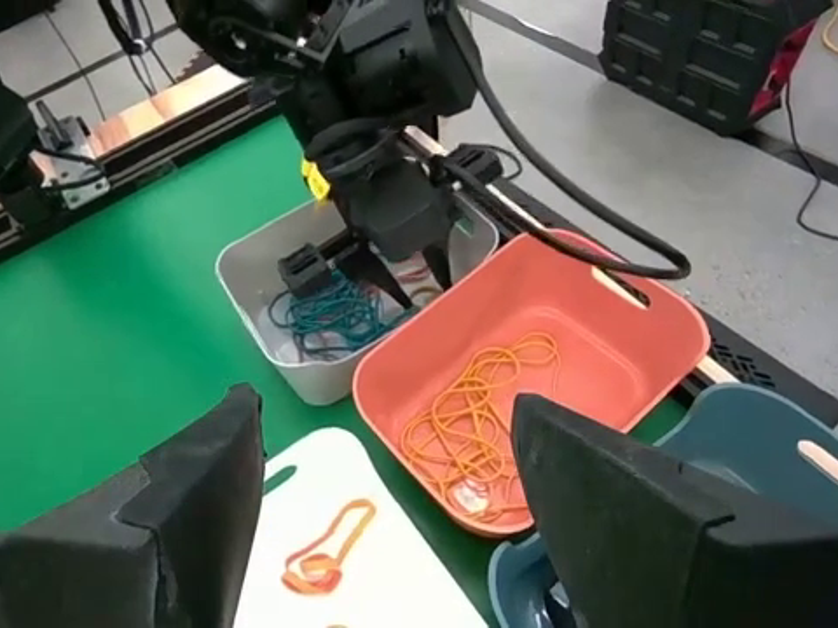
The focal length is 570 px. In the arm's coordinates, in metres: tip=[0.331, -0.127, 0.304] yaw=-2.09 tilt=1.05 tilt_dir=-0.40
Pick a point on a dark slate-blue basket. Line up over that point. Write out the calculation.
Dark slate-blue basket: at (769, 443)
Where the gripper would land: below the picture
Error right in the picture ~ 0.199 m
Error up in the picture ~ 0.097 m
Picture right, in the arm's axes = (cos(yaw), sin(yaw)) = (cos(-2.09), sin(-2.09)) = (-0.496, -0.868)
Picture up, in the arm's axes = (-sin(yaw), cos(yaw)) = (0.868, -0.496)
Move = error right * picture right + error up * picture up = 0.199 * (-0.496, -0.868) + 0.097 * (0.868, -0.496) = (-0.015, -0.221) m
Goal = tip + move = (0.331, -0.127) + (-0.015, -0.221) = (0.316, -0.348) m
Distance to move = sqrt((-0.015)**2 + (-0.221)**2) = 0.222 m
Lined up before moving (within 0.02 m)? 0.222 >= 0.02, so no
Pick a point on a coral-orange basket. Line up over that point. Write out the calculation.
Coral-orange basket: at (646, 332)
Where the gripper would land: below the picture
Error right in the picture ~ 0.161 m
Error up in the picture ~ 0.189 m
Picture right, in the arm's axes = (cos(yaw), sin(yaw)) = (cos(-2.09), sin(-2.09)) = (-0.496, -0.868)
Picture up, in the arm's axes = (-sin(yaw), cos(yaw)) = (0.868, -0.496)
Move = error right * picture right + error up * picture up = 0.161 * (-0.496, -0.868) + 0.189 * (0.868, -0.496) = (0.084, -0.233) m
Goal = tip + move = (0.331, -0.127) + (0.084, -0.233) = (0.415, -0.360) m
Distance to move = sqrt(0.084**2 + (-0.233)**2) = 0.248 m
Lined up before moving (within 0.02 m)? 0.248 >= 0.02, so no
